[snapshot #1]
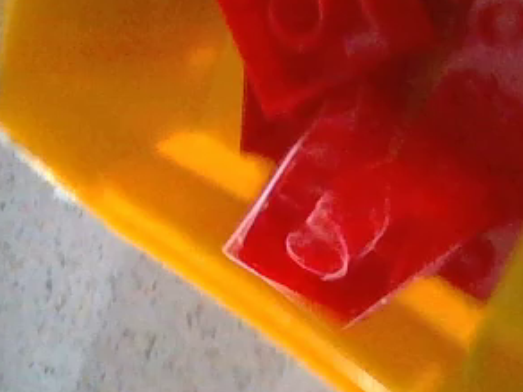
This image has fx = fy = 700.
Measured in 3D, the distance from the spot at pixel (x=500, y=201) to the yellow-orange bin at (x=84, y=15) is 10.0 centimetres.
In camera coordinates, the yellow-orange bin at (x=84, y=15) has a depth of 15.8 centimetres.
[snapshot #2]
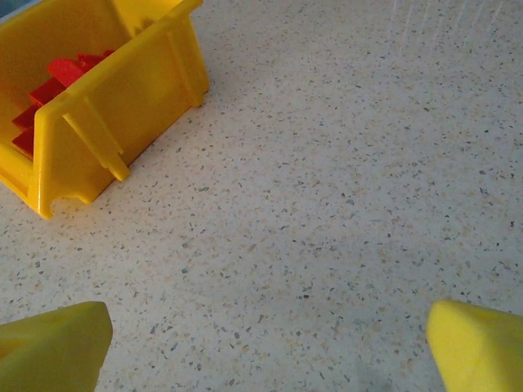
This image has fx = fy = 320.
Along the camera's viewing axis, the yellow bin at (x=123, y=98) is 21.1 centimetres out.
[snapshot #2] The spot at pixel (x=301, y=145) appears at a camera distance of 24.2 centimetres.
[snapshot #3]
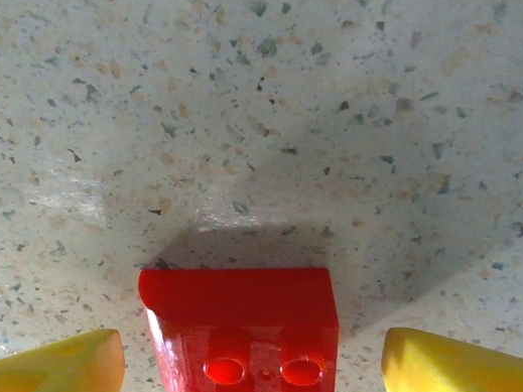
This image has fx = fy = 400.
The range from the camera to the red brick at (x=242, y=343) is 8.3 centimetres.
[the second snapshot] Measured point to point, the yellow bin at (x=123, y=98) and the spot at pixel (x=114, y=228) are 8.8 centimetres apart.
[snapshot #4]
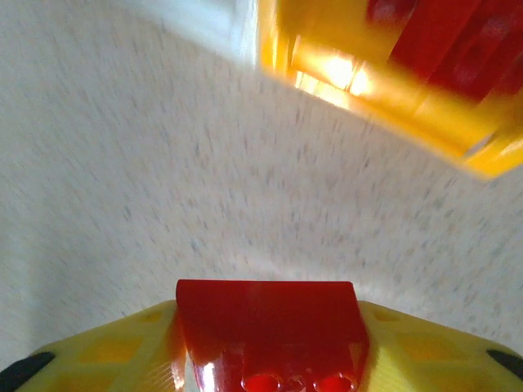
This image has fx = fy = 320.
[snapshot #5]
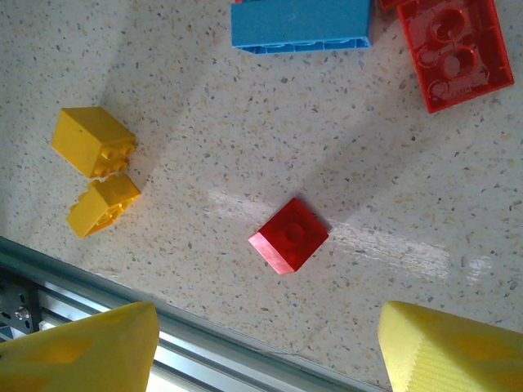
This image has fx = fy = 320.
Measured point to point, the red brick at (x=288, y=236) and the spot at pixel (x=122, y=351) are 12.5 centimetres apart.
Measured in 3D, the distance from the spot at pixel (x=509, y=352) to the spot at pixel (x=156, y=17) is 23.0 centimetres.
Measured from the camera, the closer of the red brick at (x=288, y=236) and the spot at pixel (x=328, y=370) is the red brick at (x=288, y=236).
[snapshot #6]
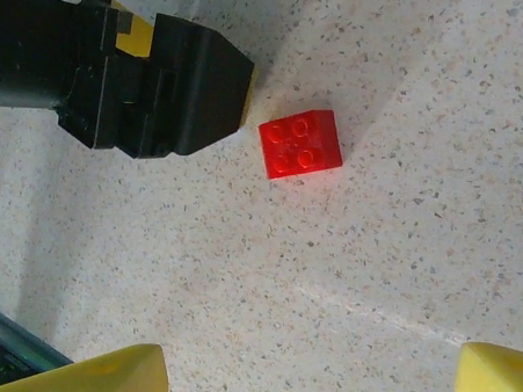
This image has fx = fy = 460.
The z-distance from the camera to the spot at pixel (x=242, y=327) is 31.1 centimetres.
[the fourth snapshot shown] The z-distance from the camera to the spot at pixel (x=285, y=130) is 19.6 centimetres.
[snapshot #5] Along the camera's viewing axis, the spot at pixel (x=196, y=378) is 29.0 centimetres out.
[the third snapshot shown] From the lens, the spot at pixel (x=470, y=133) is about 8.2 centimetres away.
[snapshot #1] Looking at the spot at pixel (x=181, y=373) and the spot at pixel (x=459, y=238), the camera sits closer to the spot at pixel (x=459, y=238).
